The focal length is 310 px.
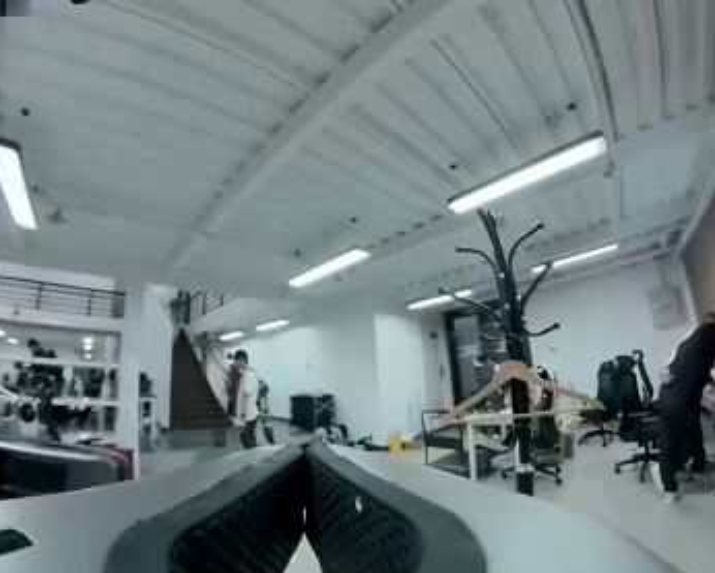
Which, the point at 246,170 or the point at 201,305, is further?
the point at 201,305

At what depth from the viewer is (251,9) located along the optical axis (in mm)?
1152

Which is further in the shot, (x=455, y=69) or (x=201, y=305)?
(x=201, y=305)

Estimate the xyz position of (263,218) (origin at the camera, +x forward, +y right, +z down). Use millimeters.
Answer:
(3109, -963, -719)

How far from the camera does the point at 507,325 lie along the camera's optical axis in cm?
90.4

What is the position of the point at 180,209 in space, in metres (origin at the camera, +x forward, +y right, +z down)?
(2.751, -1.735, -0.783)

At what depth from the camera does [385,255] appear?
12.880 ft

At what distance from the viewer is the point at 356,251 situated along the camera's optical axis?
306.4 cm

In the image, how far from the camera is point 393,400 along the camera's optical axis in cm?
508.4

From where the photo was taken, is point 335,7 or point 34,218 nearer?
point 335,7

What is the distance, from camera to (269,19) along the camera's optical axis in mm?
1231

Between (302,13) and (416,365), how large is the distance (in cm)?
518.4

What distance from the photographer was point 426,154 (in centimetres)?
241.8

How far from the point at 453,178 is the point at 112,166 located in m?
2.930

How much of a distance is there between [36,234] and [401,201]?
4.304m

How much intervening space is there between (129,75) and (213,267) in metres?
3.073

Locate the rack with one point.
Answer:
[521,296]

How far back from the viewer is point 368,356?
5.183m
